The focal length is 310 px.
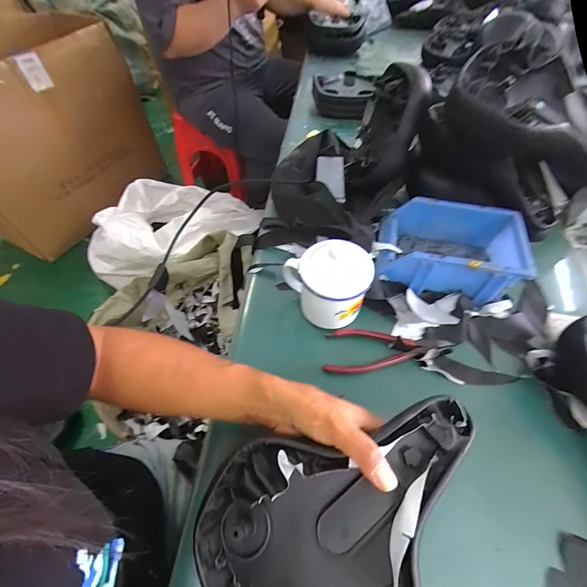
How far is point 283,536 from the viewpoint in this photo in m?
0.251

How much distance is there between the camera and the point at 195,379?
288 millimetres

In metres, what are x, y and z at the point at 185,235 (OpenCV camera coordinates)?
(-0.379, -0.205, 1.076)

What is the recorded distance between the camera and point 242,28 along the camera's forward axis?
1096 mm

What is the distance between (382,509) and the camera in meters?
0.235

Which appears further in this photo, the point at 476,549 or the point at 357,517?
the point at 476,549

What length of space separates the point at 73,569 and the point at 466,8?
1.822 m

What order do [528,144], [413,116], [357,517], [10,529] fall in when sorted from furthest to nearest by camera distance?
[413,116] > [528,144] > [357,517] > [10,529]

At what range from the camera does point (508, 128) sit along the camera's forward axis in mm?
379

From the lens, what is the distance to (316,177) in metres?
0.508

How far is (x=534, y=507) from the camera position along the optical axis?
302 mm

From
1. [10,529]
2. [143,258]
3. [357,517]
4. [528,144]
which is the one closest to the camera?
[10,529]

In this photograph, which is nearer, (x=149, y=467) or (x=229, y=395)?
(x=229, y=395)

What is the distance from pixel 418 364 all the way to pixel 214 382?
0.242 meters

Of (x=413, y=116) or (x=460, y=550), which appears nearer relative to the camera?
(x=460, y=550)

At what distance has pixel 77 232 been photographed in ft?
4.785

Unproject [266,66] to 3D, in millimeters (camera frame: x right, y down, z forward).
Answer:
(-122, -1005, 1357)

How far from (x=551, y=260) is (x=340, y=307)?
1.531 ft

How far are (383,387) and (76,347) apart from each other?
0.324m

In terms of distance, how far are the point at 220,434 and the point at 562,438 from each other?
0.376 m

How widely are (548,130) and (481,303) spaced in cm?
22.3

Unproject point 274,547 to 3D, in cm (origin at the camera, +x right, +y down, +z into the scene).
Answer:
(-1.5, 20.6, 24.9)

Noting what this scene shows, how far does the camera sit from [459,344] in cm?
39.0
